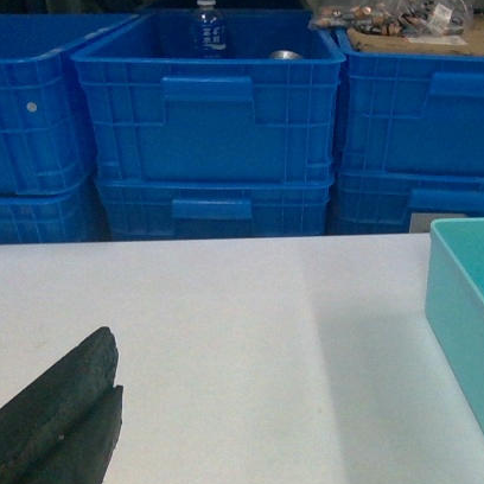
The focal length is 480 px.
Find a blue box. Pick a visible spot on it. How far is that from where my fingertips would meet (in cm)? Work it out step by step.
Where the fingertips would meet: at (318, 334), depth ≈ 10.0 cm
Blue box: at (244, 118), depth ≈ 57.6 cm
Forward = object depth - fingertip depth = 57.6 - 10.0 = 47.6 cm
Right of the fingertips ≈ -4.6 cm
Down from the fingertips ≈ -15.2 cm
Distance = sqrt(forward^2 + right^2 + down^2) = sqrt(47.6^2 + (-4.6)^2 + (-15.2)^2) = 50.2 cm
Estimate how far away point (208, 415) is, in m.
0.38
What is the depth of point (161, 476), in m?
0.33
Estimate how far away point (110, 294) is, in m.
0.51
